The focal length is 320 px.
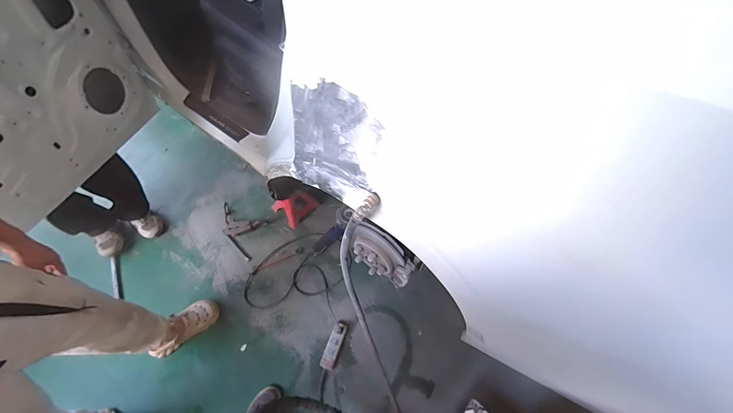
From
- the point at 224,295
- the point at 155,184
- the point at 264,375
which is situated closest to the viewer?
the point at 264,375

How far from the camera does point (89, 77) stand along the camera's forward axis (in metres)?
1.059

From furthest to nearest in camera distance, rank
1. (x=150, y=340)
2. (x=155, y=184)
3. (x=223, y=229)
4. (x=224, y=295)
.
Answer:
(x=155, y=184)
(x=223, y=229)
(x=224, y=295)
(x=150, y=340)

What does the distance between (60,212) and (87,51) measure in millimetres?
721

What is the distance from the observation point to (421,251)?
130.3 cm

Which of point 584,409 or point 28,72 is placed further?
point 584,409

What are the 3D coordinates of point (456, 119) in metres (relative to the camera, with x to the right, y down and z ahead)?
(0.304, -0.294, 1.070)

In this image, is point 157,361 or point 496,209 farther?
point 157,361

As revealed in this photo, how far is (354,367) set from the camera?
1252 millimetres

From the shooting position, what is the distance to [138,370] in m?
1.229

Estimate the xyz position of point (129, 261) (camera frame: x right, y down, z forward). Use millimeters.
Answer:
(-1082, 250, 1441)

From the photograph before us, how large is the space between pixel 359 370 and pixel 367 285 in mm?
344

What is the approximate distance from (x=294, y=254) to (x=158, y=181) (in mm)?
929

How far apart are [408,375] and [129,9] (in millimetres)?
1745

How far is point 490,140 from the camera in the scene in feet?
3.360

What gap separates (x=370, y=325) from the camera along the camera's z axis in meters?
1.364

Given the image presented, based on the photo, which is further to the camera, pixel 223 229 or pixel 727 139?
pixel 223 229

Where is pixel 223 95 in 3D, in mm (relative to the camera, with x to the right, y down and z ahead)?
(-597, -461, 1318)

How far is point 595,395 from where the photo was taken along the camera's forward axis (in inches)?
44.04

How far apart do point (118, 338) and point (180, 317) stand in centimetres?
32.6

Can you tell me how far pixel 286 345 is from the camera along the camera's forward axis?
130.0 cm

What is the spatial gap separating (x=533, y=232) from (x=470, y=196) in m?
0.239

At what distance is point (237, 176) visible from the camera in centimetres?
175.1
